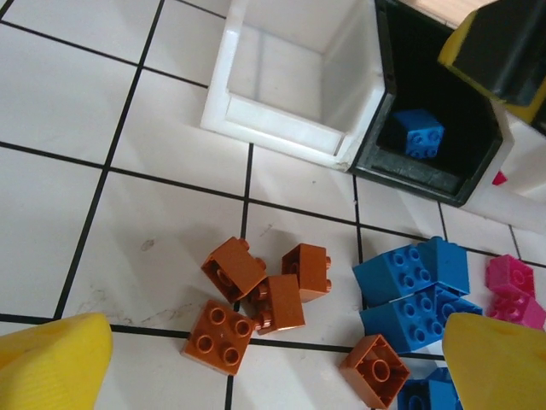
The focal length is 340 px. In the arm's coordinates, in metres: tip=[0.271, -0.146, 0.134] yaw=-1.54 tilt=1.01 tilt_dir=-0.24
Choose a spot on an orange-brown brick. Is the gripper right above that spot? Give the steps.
Orange-brown brick: at (218, 341)
Spot straight below the gripper: (196, 357)
Offset right in the picture: about 0.011 m
Offset up in the picture: about 0.009 m
Picture right, in the arm's axes = (cos(yaw), sin(yaw)) = (cos(-1.54), sin(-1.54)) = (0.031, -1.000)
Picture up, in the arm's axes = (-sin(yaw), cos(yaw)) = (1.000, 0.031)
Move = offset right * picture right + offset up * picture up = 0.011 * (0.031, -1.000) + 0.009 * (1.000, 0.031) = (0.009, -0.011) m
New position = tip + move = (0.271, -0.146) + (0.009, -0.011) = (0.280, -0.157) m
Length of the move = sqrt(0.009^2 + (-0.011)^2) = 0.014 m
Lined up (within 0.02 m)? 0.014 < 0.02, so yes
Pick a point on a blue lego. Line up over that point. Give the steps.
Blue lego: at (395, 273)
Spot straight below the gripper: (196, 357)
Offset right in the picture: about 0.126 m
Offset up in the picture: about 0.055 m
Picture right, in the arm's axes = (cos(yaw), sin(yaw)) = (cos(-1.54), sin(-1.54)) = (0.031, -1.000)
Picture up, in the arm's axes = (-sin(yaw), cos(yaw)) = (1.000, 0.031)
Move = offset right * picture right + offset up * picture up = 0.126 * (0.031, -1.000) + 0.055 * (1.000, 0.031) = (0.059, -0.124) m
New position = tip + move = (0.271, -0.146) + (0.059, -0.124) = (0.330, -0.270) m
Length of the move = sqrt(0.059^2 + (-0.124)^2) = 0.137 m
Lined up already (within 0.02 m)? 0.137 >= 0.02, so no
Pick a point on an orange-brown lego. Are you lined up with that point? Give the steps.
Orange-brown lego: at (374, 371)
Spot straight below the gripper: (196, 357)
Offset right in the picture: about 0.119 m
Offset up in the picture: about -0.005 m
Picture right, in the arm's axes = (cos(yaw), sin(yaw)) = (cos(-1.54), sin(-1.54)) = (0.031, -1.000)
Picture up, in the arm's axes = (-sin(yaw), cos(yaw)) = (1.000, 0.031)
Move = offset right * picture right + offset up * picture up = 0.119 * (0.031, -1.000) + (-0.005) * (1.000, 0.031) = (-0.001, -0.119) m
New position = tip + move = (0.271, -0.146) + (-0.001, -0.119) = (0.270, -0.265) m
Length of the move = sqrt((-0.001)^2 + (-0.119)^2) = 0.119 m
Lined up (within 0.02 m)? 0.119 >= 0.02, so no
